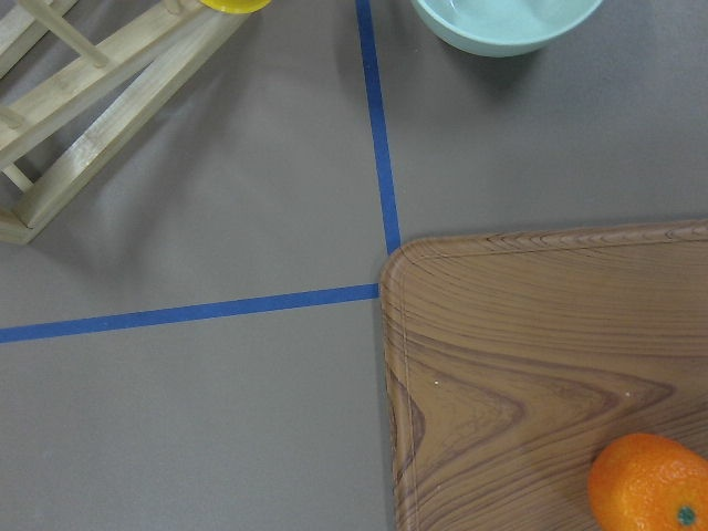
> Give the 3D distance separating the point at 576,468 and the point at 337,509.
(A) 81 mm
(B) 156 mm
(B) 156 mm
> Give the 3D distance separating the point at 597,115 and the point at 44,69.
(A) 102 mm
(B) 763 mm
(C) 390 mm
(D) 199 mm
(C) 390 mm
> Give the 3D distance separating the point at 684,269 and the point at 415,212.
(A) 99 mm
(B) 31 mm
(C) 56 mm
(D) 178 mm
(D) 178 mm
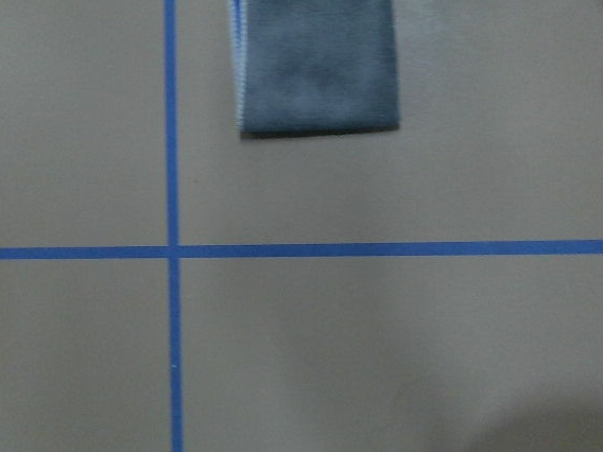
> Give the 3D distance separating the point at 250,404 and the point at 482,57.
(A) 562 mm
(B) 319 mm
(B) 319 mm
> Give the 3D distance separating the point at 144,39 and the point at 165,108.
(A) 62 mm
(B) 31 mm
(A) 62 mm
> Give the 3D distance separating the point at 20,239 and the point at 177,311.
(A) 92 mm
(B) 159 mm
(B) 159 mm
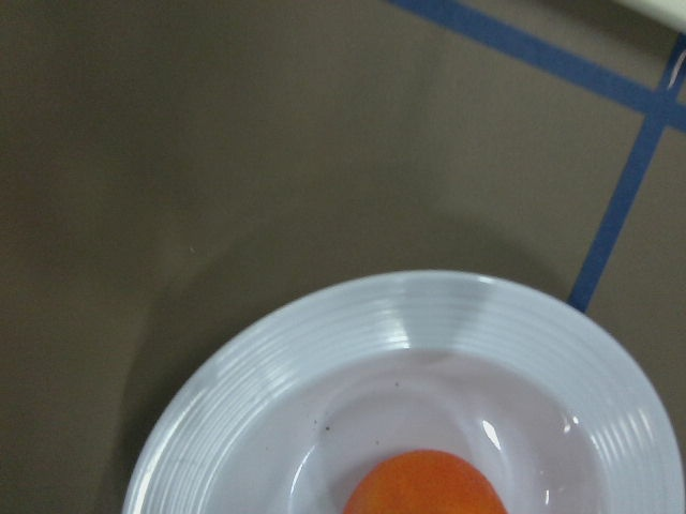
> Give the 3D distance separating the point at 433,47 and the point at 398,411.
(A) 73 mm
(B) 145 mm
(B) 145 mm
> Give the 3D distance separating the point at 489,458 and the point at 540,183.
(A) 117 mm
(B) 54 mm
(A) 117 mm
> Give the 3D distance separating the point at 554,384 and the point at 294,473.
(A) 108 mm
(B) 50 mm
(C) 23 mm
(A) 108 mm
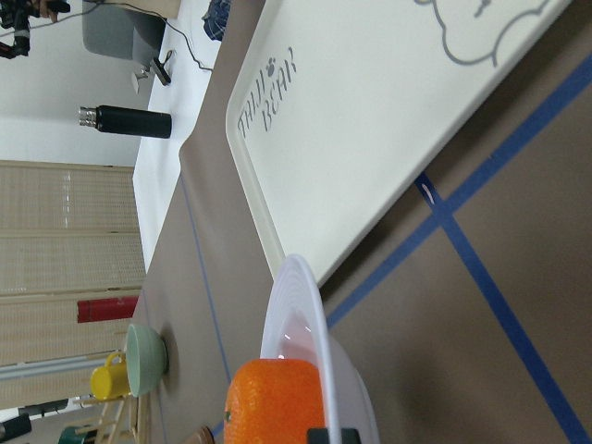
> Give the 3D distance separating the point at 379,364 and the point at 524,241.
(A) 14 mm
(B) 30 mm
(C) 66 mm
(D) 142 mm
(D) 142 mm
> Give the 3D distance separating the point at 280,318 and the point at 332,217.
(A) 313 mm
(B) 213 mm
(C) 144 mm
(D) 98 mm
(D) 98 mm
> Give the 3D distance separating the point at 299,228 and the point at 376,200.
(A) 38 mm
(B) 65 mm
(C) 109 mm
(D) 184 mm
(C) 109 mm
